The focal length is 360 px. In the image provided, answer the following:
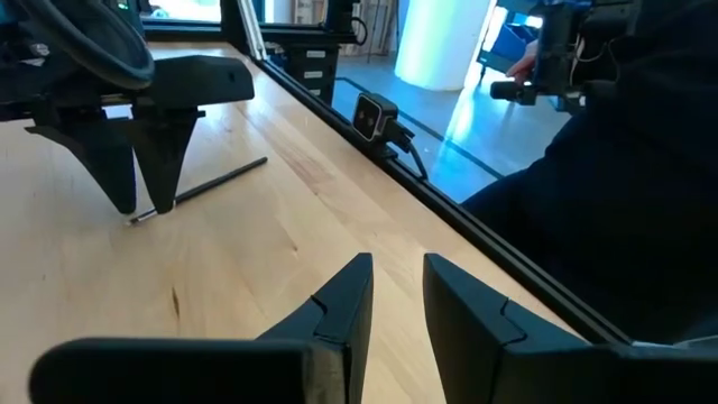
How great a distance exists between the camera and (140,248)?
25.4 cm

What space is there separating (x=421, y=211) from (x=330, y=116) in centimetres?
21.2

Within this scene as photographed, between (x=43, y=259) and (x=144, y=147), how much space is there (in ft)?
0.314

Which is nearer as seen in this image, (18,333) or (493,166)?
(18,333)

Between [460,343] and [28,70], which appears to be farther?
[28,70]

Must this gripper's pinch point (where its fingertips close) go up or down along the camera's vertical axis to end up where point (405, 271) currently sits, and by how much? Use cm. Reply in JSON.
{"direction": "down", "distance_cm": 3.2}

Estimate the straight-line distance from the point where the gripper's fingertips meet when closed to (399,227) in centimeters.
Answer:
21.7

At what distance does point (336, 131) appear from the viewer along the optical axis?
18.21 inches

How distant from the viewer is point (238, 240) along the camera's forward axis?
277 millimetres

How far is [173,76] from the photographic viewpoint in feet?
0.662

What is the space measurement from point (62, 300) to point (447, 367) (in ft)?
0.778

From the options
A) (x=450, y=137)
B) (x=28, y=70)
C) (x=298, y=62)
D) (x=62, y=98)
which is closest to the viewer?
(x=28, y=70)

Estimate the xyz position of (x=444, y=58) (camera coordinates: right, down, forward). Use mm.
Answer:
(759, -1351, 3332)

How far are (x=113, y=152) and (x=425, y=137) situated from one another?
8.134ft

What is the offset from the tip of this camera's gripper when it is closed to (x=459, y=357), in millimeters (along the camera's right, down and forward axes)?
(10, 13, -34)

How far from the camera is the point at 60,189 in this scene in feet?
0.945

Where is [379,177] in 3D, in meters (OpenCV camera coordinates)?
(0.019, -0.030, 0.389)

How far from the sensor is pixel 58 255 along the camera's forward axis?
238 mm

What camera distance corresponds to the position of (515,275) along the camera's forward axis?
30.5cm

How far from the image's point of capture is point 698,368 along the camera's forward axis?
35 millimetres

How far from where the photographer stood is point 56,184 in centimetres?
29.2

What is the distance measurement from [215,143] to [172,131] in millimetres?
134

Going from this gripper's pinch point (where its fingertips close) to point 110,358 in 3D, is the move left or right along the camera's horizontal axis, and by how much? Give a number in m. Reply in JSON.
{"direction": "left", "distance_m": 0.035}

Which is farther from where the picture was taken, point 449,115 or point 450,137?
point 449,115

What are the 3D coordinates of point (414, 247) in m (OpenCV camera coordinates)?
(0.044, 0.035, 0.307)

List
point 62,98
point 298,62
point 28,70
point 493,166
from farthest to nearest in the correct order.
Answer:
point 493,166 → point 298,62 → point 62,98 → point 28,70

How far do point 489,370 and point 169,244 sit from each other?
258mm
